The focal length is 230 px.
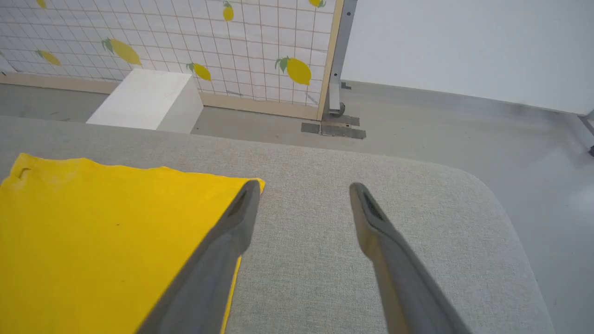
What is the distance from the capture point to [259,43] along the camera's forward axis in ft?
2.229

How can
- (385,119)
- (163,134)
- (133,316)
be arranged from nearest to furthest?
1. (133,316)
2. (163,134)
3. (385,119)

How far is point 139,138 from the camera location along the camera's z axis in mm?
358

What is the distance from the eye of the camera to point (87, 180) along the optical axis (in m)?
0.294

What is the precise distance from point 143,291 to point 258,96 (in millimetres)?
724

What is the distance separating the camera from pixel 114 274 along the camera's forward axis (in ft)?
0.763

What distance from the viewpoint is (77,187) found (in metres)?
0.287

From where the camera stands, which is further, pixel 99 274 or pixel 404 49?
pixel 404 49

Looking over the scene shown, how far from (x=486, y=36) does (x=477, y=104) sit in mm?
313

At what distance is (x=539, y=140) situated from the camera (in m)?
0.907

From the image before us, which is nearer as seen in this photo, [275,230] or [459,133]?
[275,230]

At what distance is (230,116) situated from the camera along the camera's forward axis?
903 mm

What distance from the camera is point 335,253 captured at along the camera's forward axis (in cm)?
26.7

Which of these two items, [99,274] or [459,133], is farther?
[459,133]

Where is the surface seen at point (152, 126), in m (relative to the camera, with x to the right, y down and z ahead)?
(-0.415, -0.117, 0.651)

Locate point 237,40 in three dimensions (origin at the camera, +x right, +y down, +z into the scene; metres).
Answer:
(-0.180, -0.379, 0.678)

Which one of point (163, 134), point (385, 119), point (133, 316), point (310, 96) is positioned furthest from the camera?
point (385, 119)

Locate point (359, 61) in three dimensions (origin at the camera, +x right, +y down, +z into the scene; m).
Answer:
(0.238, -0.404, 0.873)

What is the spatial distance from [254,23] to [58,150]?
1.770 ft

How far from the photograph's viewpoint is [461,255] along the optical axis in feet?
0.932

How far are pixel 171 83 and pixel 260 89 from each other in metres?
0.299

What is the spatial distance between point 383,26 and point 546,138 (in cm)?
84.8

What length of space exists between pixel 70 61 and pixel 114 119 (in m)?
0.413
